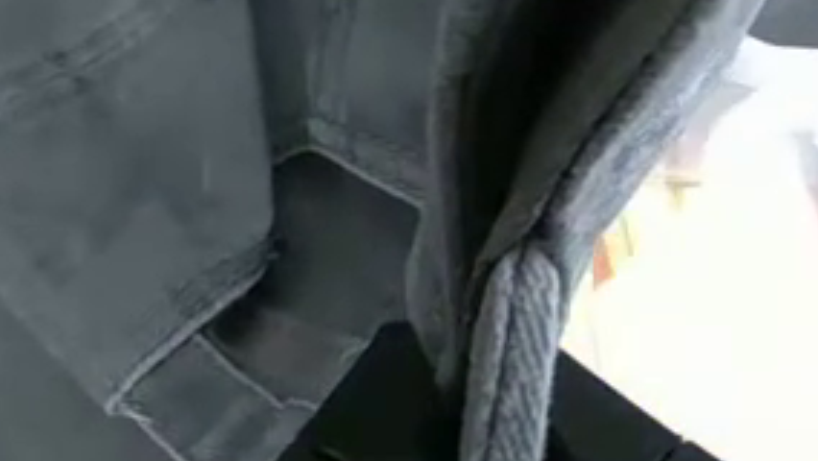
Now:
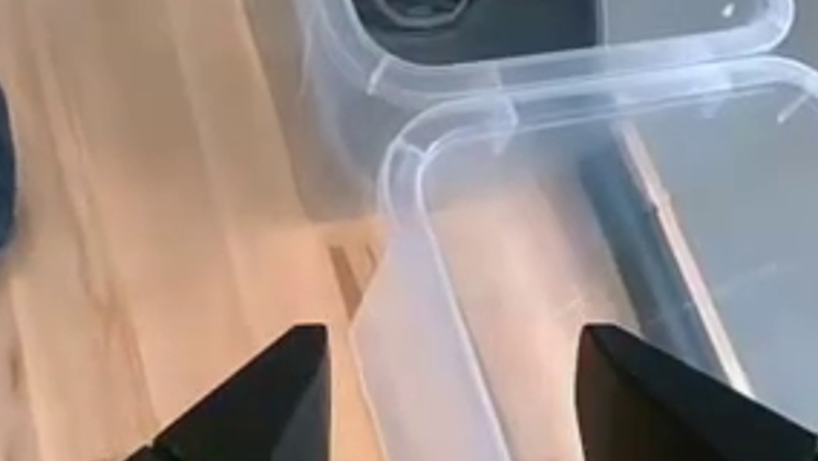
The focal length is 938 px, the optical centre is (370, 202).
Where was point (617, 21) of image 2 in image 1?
out of view
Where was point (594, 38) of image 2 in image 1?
out of view
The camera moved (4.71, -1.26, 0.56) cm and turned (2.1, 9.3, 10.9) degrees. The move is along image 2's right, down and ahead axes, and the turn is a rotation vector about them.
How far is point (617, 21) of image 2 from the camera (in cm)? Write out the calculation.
Same point in image 1: out of view, so can't triangulate
Estimated depth ≈ 43.6 cm
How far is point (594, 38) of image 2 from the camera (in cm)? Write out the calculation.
Same point in image 1: out of view, so can't triangulate
Estimated depth ≈ 43.5 cm
